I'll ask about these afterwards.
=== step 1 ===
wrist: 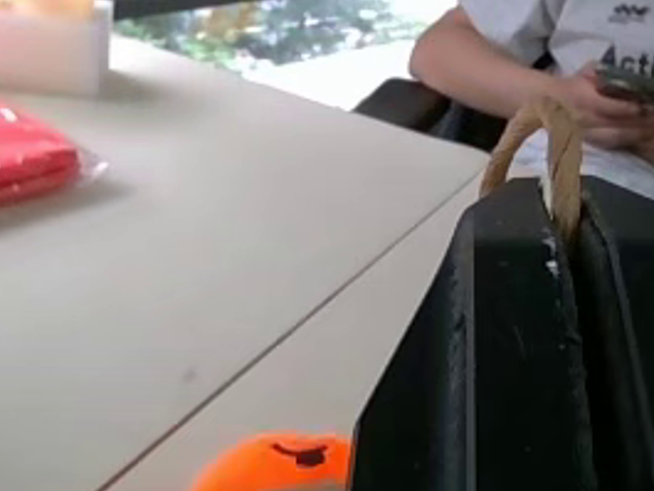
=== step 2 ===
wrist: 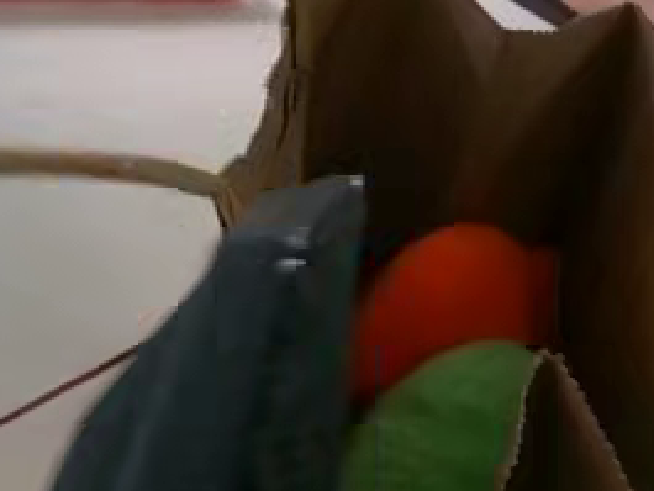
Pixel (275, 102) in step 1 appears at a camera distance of 0.802 m.
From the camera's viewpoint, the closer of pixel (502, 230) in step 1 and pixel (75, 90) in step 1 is pixel (502, 230) in step 1.
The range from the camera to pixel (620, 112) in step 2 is 0.259 m.
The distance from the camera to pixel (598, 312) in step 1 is 0.073 m.
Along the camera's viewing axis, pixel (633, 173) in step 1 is 1.013 m out.
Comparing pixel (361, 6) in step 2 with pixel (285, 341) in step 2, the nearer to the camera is pixel (285, 341) in step 2.
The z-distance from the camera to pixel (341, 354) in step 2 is 0.087 m.
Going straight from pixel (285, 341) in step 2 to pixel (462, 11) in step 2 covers 0.202 m.
